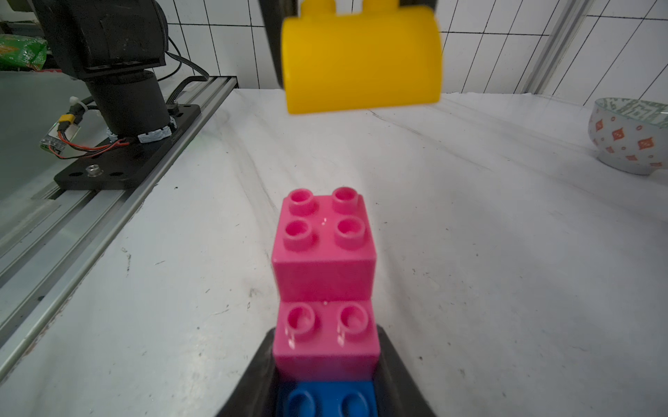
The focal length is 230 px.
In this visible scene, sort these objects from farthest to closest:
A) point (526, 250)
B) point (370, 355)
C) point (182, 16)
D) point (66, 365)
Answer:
point (182, 16) → point (526, 250) → point (66, 365) → point (370, 355)

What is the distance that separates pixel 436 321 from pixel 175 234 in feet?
0.62

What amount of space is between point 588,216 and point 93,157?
48.1 centimetres

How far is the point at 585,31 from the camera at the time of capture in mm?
476

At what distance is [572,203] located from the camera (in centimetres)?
22.9

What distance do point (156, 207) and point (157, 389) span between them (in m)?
0.14

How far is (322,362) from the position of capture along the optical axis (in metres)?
0.08

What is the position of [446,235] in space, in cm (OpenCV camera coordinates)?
(9.9, 2.0, 19.0)

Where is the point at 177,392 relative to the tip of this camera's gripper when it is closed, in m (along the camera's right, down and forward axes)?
(-0.068, 0.029, 0.013)

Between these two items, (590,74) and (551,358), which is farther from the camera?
(590,74)

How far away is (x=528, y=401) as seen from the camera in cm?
11.1

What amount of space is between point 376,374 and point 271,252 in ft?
0.37

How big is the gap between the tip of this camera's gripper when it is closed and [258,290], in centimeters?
6.7

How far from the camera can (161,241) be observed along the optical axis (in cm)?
17.3

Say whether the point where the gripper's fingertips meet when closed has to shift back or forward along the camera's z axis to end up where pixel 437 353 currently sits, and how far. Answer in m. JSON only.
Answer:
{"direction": "forward", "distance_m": 0.030}

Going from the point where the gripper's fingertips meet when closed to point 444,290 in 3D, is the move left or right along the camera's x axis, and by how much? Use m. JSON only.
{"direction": "right", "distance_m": 0.078}

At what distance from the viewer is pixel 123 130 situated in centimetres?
25.3

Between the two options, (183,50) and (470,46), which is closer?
(183,50)

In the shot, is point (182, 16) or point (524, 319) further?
point (182, 16)

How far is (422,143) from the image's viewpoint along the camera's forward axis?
31.5 cm

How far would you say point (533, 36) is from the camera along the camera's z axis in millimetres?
523

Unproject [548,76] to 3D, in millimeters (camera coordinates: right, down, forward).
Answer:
(520, -286, 541)

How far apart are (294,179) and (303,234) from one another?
16.4cm

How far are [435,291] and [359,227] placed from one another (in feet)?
0.33

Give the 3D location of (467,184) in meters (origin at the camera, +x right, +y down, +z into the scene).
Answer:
(0.151, -0.023, 0.247)

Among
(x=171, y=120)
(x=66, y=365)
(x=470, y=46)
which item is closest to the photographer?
(x=66, y=365)

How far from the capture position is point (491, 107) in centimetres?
44.7
